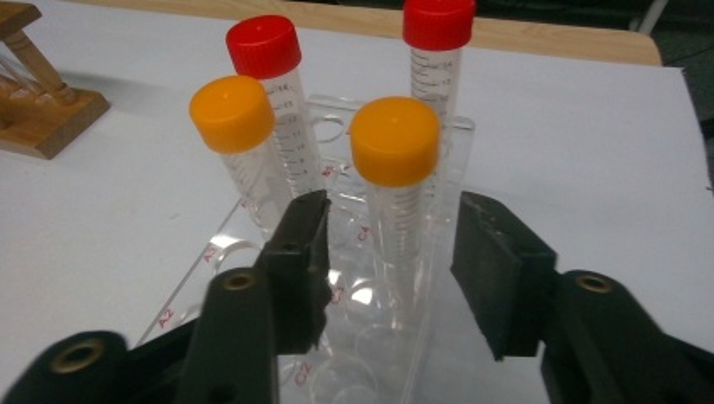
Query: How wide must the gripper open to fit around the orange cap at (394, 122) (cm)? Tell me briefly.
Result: Maybe 1.9 cm.
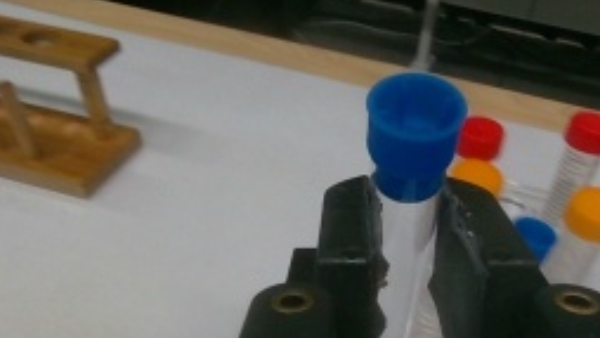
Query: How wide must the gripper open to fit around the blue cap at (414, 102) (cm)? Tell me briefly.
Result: Maybe 1.3 cm.
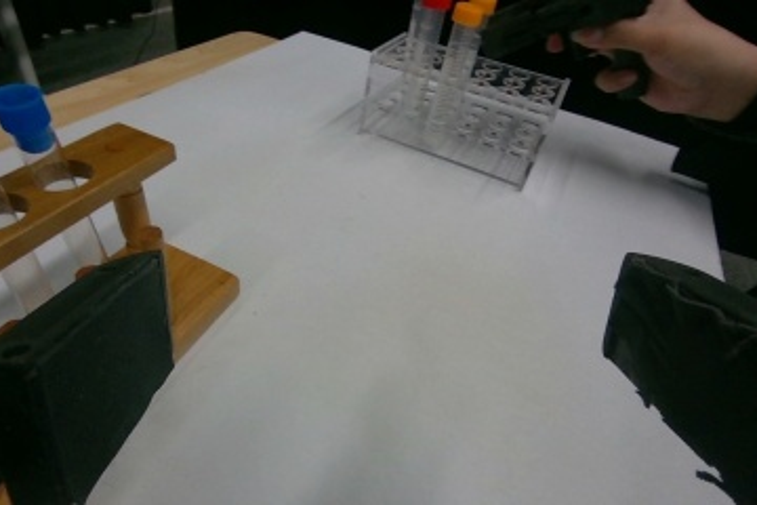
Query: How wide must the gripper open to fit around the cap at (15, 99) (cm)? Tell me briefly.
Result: Maybe 1.5 cm.
